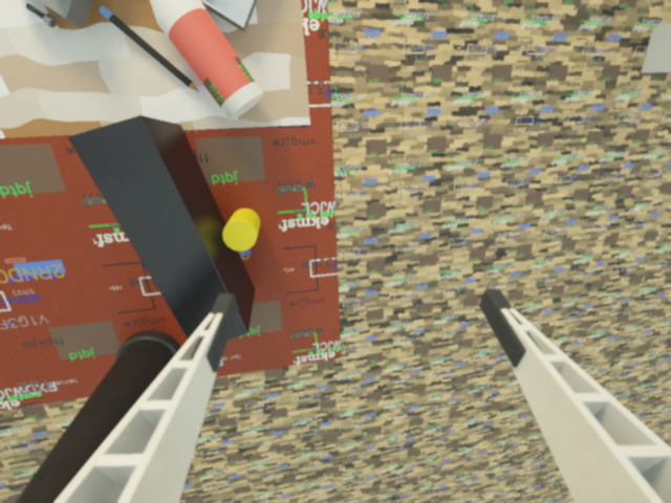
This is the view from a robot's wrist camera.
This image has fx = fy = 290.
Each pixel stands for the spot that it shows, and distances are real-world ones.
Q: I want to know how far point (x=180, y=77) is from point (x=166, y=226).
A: about 0.20 meters
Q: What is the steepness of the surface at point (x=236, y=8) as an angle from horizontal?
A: about 0 deg
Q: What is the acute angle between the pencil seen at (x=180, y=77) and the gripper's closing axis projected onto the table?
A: about 42 deg
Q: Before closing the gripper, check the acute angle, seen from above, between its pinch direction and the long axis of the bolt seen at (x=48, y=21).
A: about 35 deg
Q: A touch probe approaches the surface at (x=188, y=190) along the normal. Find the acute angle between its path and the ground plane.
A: about 0 deg
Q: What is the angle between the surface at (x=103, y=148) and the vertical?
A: about 90 deg
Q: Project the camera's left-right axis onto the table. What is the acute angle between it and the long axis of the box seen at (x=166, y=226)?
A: about 73 deg
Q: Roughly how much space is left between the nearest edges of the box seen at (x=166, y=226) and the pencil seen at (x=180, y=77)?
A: about 0.05 meters
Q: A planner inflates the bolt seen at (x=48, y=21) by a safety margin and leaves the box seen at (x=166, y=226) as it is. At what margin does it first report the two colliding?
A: about 0.13 meters
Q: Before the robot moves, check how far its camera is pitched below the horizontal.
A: about 68 deg
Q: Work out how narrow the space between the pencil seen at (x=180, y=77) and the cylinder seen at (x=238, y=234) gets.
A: about 0.15 meters
